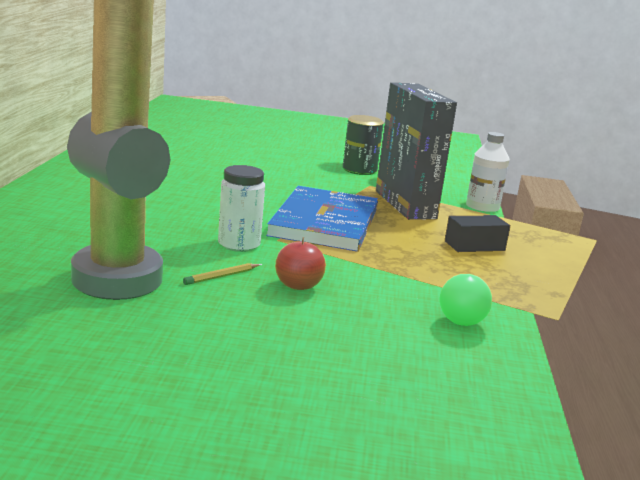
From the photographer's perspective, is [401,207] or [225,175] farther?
[401,207]

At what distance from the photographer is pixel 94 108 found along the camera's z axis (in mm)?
925

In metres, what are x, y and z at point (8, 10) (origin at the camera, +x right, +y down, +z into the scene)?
(-0.501, -0.369, 1.259)

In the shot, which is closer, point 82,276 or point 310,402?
point 310,402

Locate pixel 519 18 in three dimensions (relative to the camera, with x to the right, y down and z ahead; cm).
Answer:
(108.5, -120.5, 425.6)

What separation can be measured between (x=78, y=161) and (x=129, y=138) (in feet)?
0.287

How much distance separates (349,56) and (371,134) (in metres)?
3.181

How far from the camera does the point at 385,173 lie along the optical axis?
1463 mm

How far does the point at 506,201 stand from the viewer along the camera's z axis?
442.1cm

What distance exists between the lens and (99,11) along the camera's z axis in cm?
88.1

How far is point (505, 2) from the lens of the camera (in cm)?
425.4

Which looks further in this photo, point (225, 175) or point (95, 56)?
point (225, 175)

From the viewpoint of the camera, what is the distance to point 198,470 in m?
0.693

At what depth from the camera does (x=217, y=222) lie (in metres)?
1.269

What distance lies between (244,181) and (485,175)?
52.5cm

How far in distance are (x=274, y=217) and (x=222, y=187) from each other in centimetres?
13.9

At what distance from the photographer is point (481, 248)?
1264 millimetres
